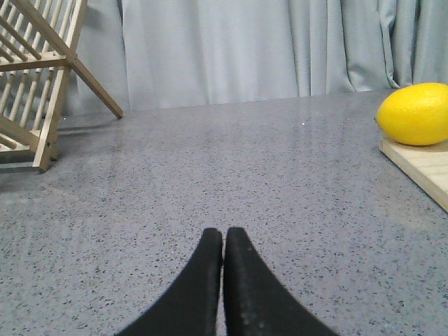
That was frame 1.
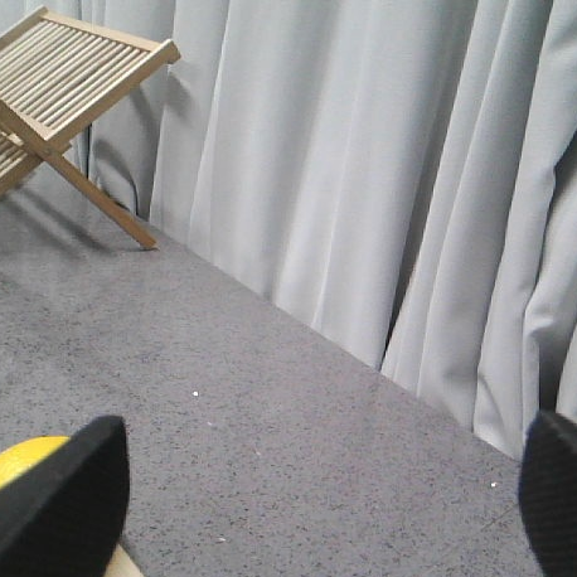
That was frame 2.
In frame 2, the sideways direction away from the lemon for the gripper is right.
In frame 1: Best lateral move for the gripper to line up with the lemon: right.
